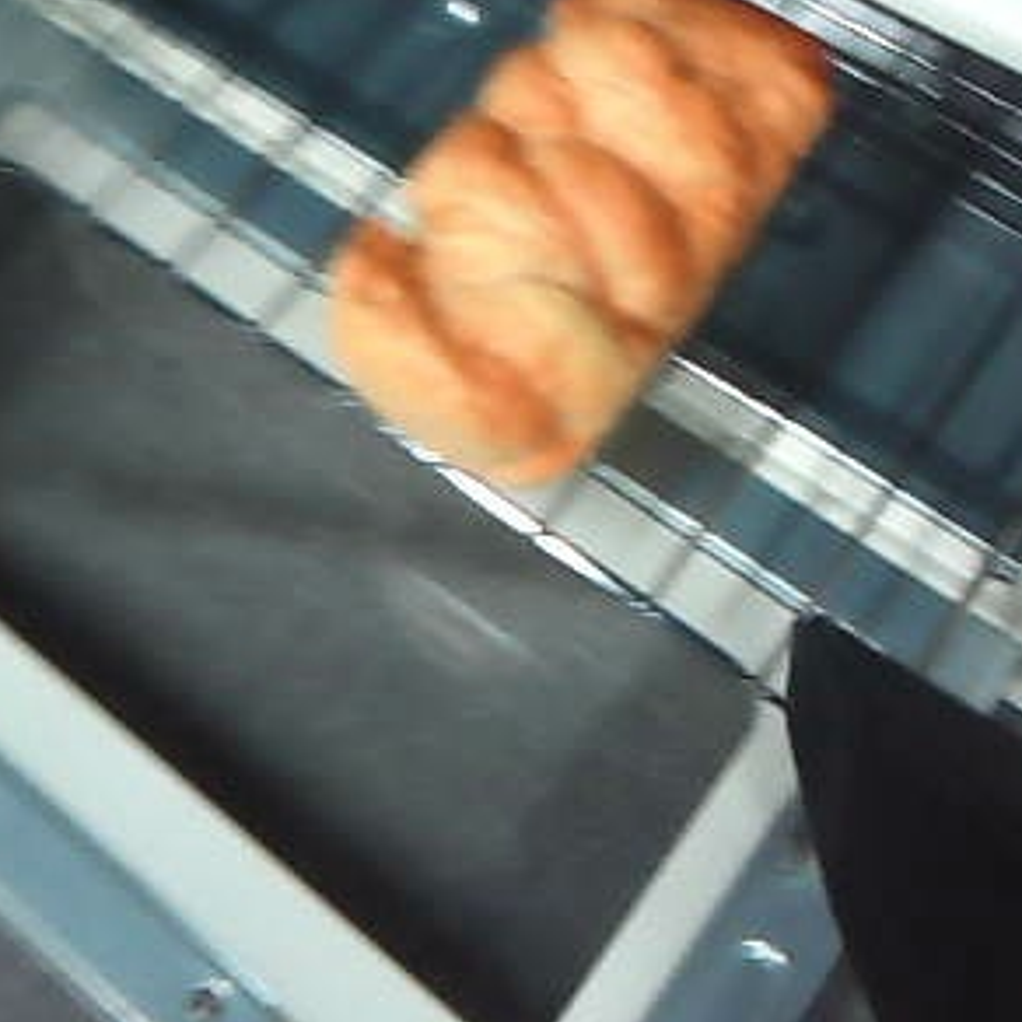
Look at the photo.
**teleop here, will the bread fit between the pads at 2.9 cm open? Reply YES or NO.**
NO

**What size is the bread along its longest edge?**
approximately 10.0 cm

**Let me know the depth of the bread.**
approximately 27.4 cm

